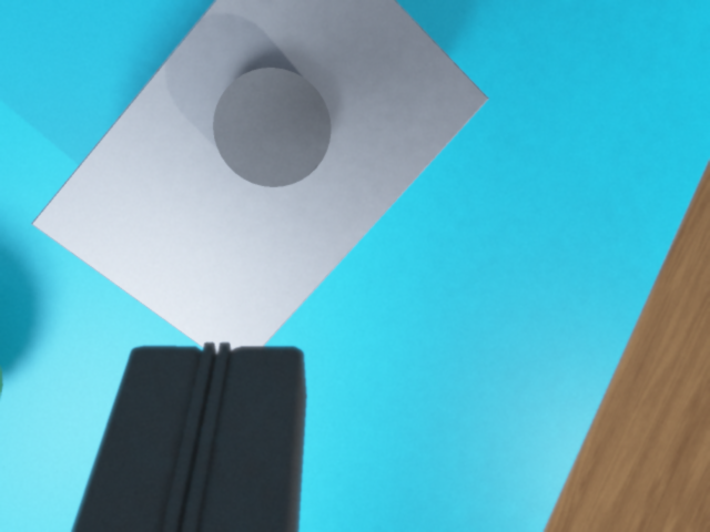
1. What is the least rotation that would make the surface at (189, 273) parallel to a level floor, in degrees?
0
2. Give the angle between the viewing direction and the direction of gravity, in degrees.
19
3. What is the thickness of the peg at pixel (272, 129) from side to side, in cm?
3.1
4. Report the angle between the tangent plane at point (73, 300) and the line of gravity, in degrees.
90
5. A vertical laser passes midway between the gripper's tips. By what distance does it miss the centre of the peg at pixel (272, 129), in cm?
3.9
